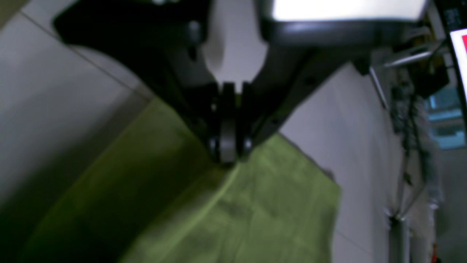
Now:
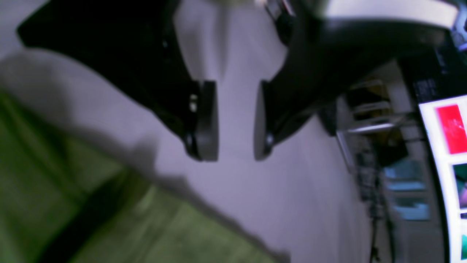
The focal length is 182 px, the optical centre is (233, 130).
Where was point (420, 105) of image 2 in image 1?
[451, 33]
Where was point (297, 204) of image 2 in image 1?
[329, 142]
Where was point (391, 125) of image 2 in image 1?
[429, 53]
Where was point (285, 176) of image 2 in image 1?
[318, 122]
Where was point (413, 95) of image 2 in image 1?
[444, 23]
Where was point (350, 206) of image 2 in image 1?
[381, 139]
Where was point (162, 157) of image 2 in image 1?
hidden
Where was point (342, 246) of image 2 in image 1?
[371, 171]
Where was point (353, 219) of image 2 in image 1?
[384, 150]
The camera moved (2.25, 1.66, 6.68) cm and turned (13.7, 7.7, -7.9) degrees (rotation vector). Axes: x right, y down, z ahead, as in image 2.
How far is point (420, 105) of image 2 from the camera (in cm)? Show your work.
Match in image 1: (451, 33)
Lens distortion: too large to triangulate
Depth ≈ 51.4 cm
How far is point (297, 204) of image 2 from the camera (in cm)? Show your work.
Match in image 1: (329, 142)
Lens distortion: small
Without the rotation = (329, 142) rotated by (-13.7, -7.7, 7.9) degrees = (298, 197)
Shift in y = 197 − 204 = -7 px, too small to triangulate
Depth ≈ 28.1 cm
